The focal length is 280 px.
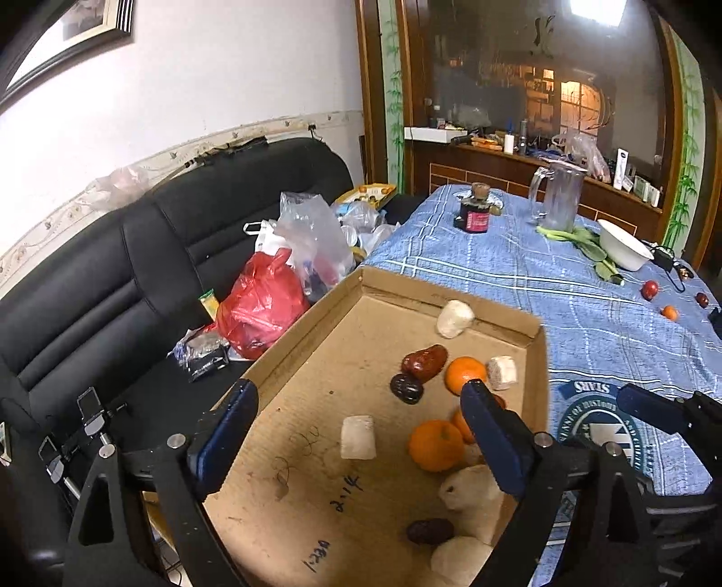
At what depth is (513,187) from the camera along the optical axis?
3.020 feet

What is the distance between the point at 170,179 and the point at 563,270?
120.2 centimetres

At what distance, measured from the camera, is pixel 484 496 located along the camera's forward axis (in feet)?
0.409

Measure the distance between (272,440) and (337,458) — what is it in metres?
0.049

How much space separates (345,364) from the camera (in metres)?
0.238

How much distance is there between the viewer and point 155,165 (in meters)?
0.744

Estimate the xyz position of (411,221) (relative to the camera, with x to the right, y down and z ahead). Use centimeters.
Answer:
(9.5, -15.4, 49.3)

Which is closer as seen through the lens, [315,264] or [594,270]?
[594,270]

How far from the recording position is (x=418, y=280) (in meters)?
0.278

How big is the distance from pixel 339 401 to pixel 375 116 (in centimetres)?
148.5

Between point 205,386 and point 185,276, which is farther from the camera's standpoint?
point 185,276

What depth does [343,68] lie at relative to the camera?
119.5cm

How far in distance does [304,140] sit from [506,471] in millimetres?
1335

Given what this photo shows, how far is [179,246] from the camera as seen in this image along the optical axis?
29.48 inches

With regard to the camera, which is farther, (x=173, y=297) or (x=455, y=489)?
(x=173, y=297)

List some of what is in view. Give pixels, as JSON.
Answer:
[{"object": "dark date", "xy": [702, 299]}]

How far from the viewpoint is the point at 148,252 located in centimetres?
67.1

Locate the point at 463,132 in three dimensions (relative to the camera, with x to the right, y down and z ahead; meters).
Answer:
(0.463, -0.772, 1.014)
